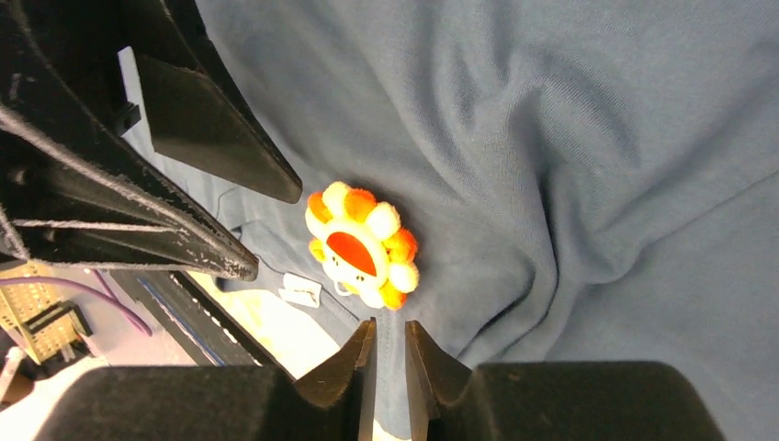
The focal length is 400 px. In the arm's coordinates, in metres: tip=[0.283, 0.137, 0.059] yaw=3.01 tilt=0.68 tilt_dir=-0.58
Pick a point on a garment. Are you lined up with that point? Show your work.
Garment: at (558, 128)
Spot straight below the gripper: (452, 267)
Gap right in the image ≈ 0.036 m
Gap up in the image ≈ 0.068 m
Image right, in the arm's axes = (cos(yaw), sin(yaw)) = (cos(3.01), sin(3.01)) = (-0.991, 0.131)
Image up, in the arm's axes = (-sin(yaw), cos(yaw)) = (-0.131, -0.991)
Move = gap right × image right + gap up × image up = 0.036 × (-0.991, 0.131) + 0.068 × (-0.131, -0.991) = (-0.045, -0.063) m
Goal = tip + move = (0.283, 0.137) + (-0.045, -0.063) = (0.238, 0.074) m
Distance to move = √((-0.045)² + (-0.063)²) = 0.077 m
Lined up (within 0.02 m)? 0.077 ≥ 0.02, so no
